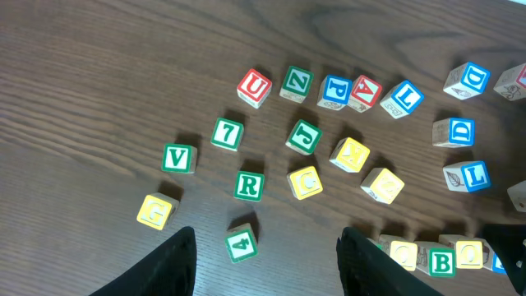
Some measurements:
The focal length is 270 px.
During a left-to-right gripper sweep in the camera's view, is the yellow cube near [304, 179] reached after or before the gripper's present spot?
After.
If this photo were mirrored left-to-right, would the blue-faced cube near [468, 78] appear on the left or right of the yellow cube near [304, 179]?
Left.
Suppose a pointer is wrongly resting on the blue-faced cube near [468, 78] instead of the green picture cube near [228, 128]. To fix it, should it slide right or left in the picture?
Left.
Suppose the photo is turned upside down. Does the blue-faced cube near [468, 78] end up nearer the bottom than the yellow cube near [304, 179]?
Yes.
